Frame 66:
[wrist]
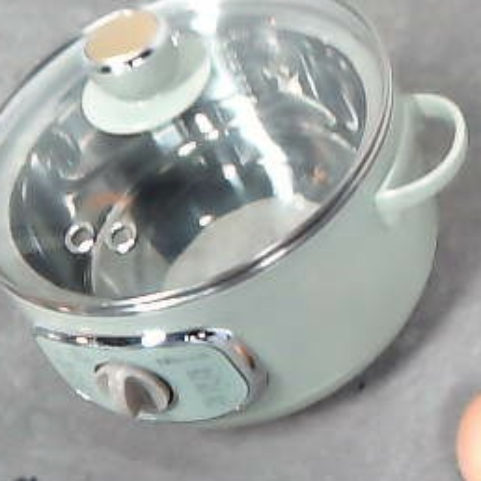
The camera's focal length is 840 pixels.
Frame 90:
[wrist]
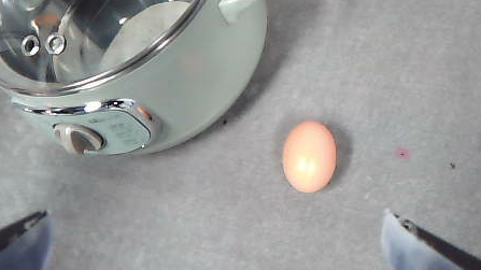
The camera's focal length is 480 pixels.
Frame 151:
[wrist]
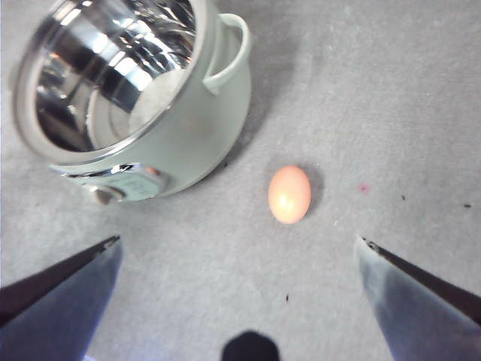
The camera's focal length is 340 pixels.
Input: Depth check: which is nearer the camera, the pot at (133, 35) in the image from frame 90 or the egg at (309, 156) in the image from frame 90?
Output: The egg
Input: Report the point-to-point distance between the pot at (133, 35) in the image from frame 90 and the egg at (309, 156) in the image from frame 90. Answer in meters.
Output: 0.233 meters
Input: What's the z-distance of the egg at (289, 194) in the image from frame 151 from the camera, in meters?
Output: 0.329 meters
